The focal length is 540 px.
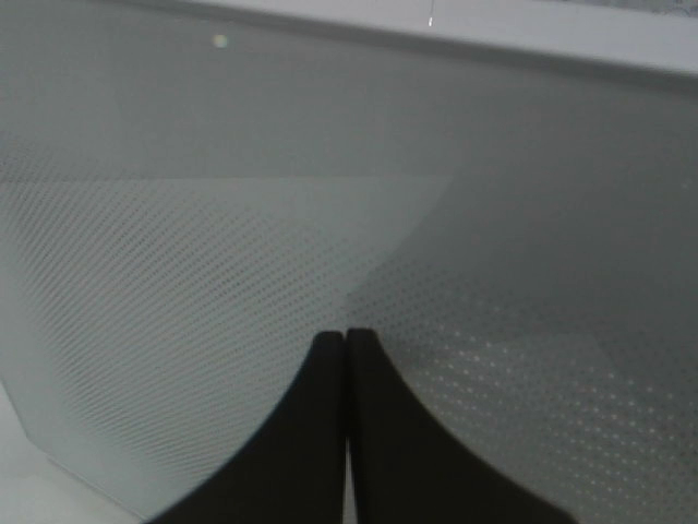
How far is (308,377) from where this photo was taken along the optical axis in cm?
9.6

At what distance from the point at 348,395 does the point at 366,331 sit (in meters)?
0.019

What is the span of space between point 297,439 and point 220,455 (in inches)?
5.20

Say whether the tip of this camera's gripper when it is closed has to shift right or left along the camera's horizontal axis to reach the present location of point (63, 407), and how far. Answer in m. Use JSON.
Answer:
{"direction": "left", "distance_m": 0.126}

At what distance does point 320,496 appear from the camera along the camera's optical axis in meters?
0.063

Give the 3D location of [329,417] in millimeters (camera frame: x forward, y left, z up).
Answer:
(84, 3, -28)

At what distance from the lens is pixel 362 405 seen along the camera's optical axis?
3.41 inches

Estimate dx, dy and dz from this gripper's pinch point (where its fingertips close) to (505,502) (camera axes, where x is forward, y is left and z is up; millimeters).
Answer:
(-61, -18, 3)

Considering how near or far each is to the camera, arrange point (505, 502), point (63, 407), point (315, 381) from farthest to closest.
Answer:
point (63, 407), point (315, 381), point (505, 502)

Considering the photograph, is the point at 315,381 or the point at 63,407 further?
the point at 63,407

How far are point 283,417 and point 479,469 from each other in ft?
0.100

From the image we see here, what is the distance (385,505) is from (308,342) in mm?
92

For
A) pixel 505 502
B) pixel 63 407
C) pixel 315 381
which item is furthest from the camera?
pixel 63 407

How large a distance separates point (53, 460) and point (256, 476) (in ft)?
0.915

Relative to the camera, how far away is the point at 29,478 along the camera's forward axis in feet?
0.983

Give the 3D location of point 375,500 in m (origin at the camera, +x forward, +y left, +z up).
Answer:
(0.062, -0.003, -0.030)

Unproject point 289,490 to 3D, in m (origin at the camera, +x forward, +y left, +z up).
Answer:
(0.064, 0.007, -0.030)

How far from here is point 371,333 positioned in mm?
114

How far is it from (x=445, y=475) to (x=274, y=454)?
0.075 feet

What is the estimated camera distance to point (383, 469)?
69 mm

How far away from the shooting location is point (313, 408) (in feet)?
0.281

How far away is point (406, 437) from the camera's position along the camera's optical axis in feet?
0.252

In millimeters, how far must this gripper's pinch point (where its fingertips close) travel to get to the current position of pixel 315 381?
28

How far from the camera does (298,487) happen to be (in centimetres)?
6.5
